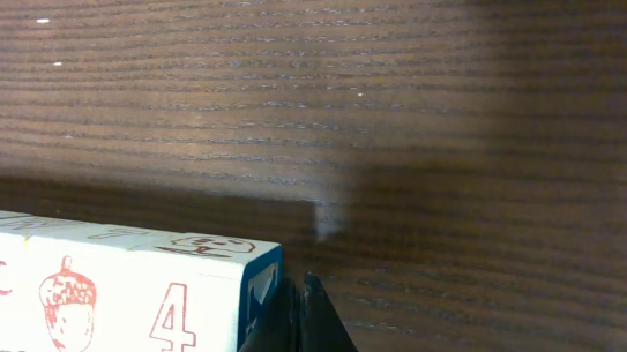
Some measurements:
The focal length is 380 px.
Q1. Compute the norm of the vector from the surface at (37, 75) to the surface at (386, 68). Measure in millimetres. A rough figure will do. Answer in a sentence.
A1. My estimate is 122 mm.

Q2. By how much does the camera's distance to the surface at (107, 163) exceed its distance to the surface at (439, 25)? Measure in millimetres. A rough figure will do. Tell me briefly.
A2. Roughly 21 mm farther from the camera.

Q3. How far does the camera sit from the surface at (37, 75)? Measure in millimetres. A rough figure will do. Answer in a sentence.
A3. Its depth is about 128 mm.

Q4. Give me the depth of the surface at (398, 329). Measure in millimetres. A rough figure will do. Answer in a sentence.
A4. It's 101 mm away.

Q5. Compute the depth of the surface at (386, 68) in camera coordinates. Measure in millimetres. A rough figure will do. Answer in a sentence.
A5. It's about 103 mm away.

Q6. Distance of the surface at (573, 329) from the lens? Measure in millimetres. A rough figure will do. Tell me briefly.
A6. Somewhere near 93 mm.

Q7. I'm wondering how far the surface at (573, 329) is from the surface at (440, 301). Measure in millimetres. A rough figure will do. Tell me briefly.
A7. Somewhere around 30 mm.

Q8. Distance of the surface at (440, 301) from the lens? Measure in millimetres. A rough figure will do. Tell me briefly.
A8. Depth: 99 mm.

